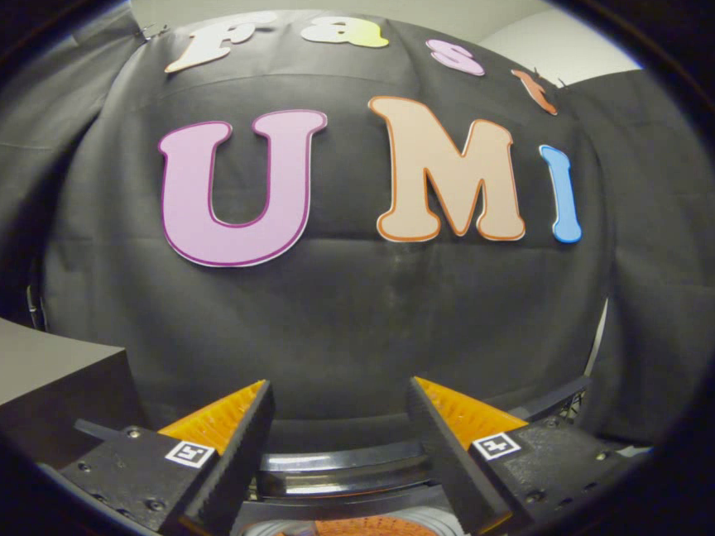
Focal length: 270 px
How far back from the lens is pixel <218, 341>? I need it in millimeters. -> 280
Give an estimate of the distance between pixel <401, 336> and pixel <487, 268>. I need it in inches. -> 6.0
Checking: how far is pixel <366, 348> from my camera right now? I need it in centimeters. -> 31.3
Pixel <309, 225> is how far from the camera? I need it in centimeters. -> 29.1
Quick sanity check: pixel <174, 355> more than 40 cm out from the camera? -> No.
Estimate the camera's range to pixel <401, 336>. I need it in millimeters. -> 320
